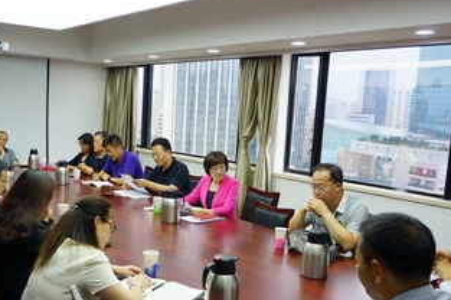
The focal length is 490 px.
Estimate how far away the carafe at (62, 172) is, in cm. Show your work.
Edge pixels: (62, 160), (62, 185)
True span ≈ 26.3 cm
Span in the image = 185 − 160 = 25 px
Depth = focal length × true span / span in the image = 490 × 26.3 / 25 = 515.5 cm
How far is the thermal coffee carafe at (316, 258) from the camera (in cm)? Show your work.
Edge pixels: (317, 230), (313, 279)
True span ≈ 26.2 cm
Span in the image = √((317 − 313)² + (279 − 230)²) = 49 px
Depth = focal length × true span / span in the image = 490 × 26.2 / 49 = 262.0 cm
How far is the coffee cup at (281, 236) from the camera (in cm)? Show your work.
Edge pixels: (280, 227), (280, 249)
True span ≈ 14.1 cm
Span in the image = 249 − 227 = 22 px
Depth = focal length × true span / span in the image = 490 × 14.1 / 22 = 314.0 cm
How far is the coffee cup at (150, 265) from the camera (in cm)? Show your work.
Edge pixels: (151, 249), (151, 278)
True span ≈ 14.6 cm
Span in the image = 278 − 249 = 29 px
Depth = focal length × true span / span in the image = 490 × 14.6 / 29 = 246.7 cm
